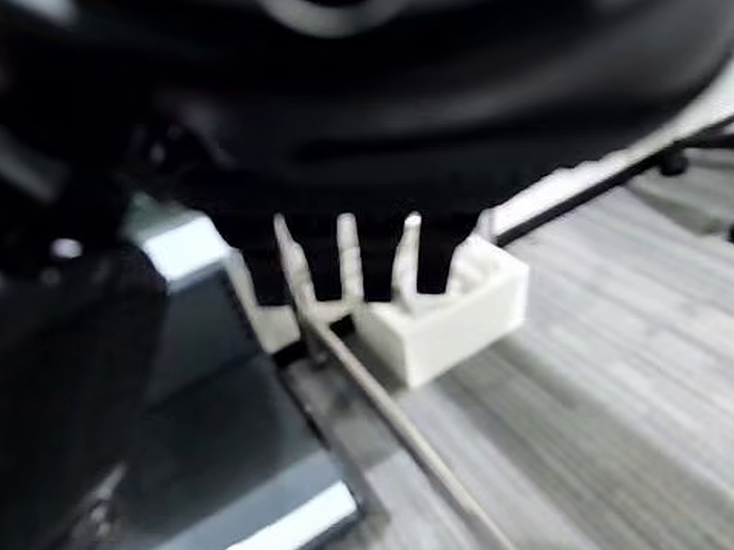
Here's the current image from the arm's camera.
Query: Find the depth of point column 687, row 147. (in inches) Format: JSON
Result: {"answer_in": 41.6}
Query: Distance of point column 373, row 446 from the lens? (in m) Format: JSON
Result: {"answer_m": 0.695}
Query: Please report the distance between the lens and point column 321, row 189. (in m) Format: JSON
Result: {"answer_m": 0.067}
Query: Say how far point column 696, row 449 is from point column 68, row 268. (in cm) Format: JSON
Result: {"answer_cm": 76.8}
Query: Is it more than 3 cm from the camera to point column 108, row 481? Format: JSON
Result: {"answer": true}
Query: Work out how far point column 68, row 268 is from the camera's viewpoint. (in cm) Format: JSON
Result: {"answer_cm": 6.2}
